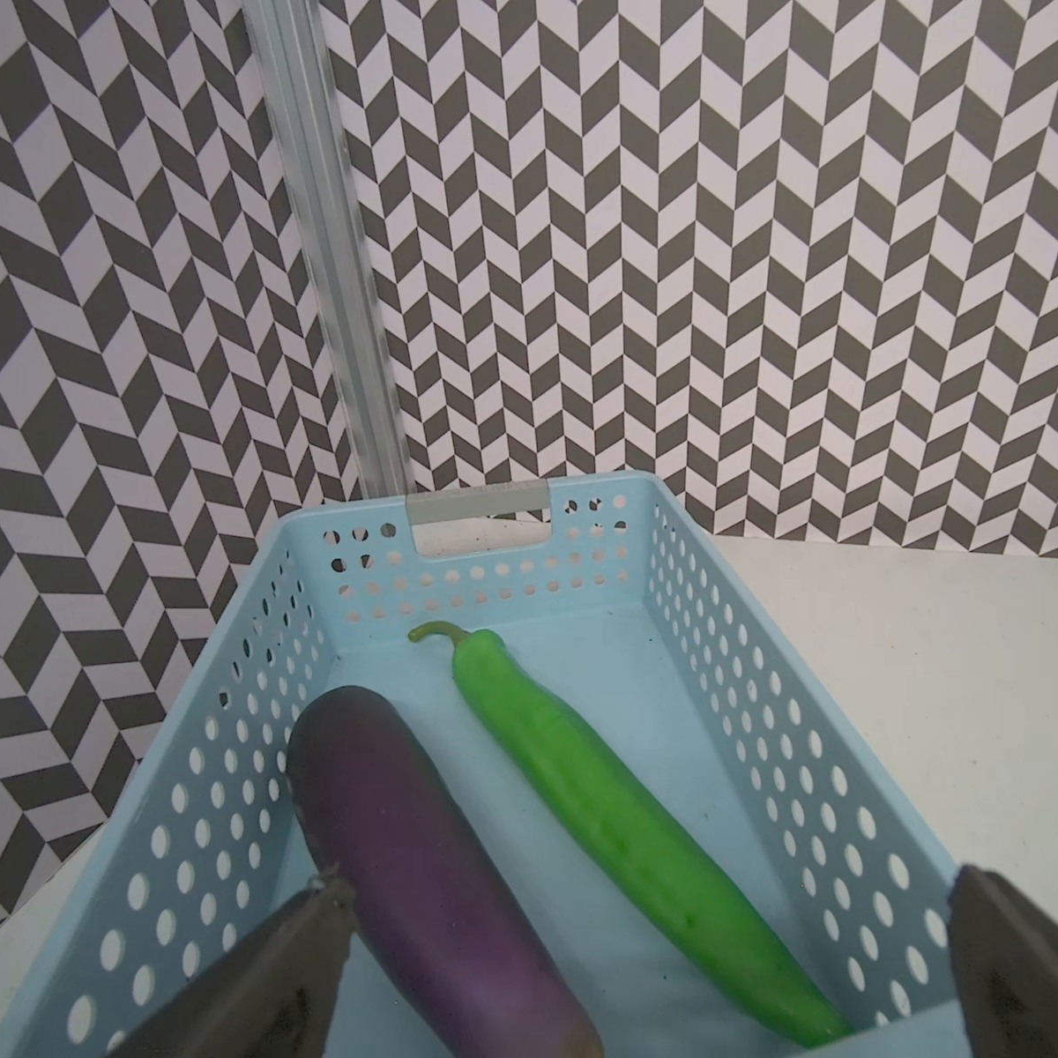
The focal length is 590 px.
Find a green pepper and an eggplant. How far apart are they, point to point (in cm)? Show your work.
Green pepper: at (596, 805), depth: about 23.4 cm
Eggplant: at (422, 842), depth: about 20.2 cm
Gap across the image: about 6.1 cm
Depth gap = 23.4 - 20.2 = 3.2 cm
Distance = sqrt(gap across the image^2 + depth gap^2) = sqrt(6.1^2 + 3.2^2) = 6.9 cm
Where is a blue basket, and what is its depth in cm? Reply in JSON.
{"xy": [733, 714], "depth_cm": 26.2}
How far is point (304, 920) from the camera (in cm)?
8.2
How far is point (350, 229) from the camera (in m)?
0.424
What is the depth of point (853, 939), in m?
0.183
